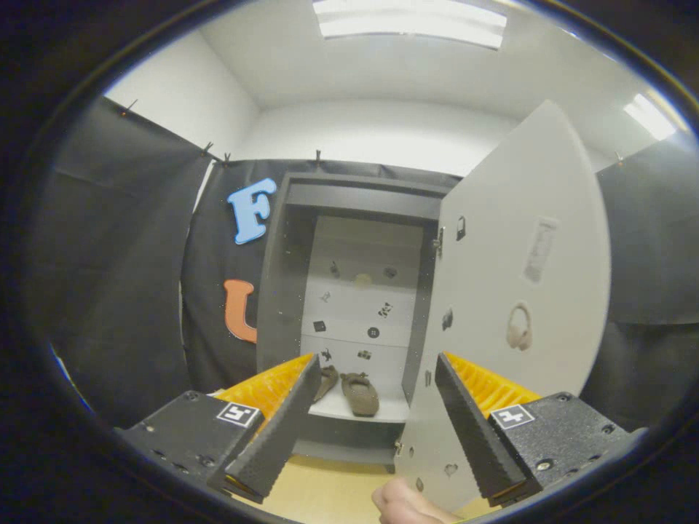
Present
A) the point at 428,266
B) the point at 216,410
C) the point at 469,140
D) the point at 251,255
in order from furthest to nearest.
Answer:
the point at 469,140, the point at 251,255, the point at 428,266, the point at 216,410

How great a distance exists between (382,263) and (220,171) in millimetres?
1112

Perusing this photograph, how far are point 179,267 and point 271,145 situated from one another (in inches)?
53.06

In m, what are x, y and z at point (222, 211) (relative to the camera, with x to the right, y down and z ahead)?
(-0.651, -0.296, 1.070)

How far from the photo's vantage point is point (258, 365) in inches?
17.16

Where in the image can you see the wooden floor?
[326,487]

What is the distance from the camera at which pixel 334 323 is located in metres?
0.729

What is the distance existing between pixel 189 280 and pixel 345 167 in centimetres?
98.7

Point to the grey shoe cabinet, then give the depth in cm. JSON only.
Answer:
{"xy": [290, 240], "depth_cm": 57.5}

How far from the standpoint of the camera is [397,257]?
29.50 inches

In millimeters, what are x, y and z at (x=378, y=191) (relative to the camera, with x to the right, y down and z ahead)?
(60, -179, 505)

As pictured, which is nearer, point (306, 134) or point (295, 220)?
point (295, 220)

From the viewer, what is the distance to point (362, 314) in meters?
0.726

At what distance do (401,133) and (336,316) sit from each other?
1.572 meters

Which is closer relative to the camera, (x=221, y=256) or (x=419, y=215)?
(x=419, y=215)

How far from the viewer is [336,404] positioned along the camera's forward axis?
522mm

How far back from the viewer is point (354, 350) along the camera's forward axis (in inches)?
27.86

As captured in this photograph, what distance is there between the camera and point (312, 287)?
757 mm

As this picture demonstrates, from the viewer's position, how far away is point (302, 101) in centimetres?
179.1
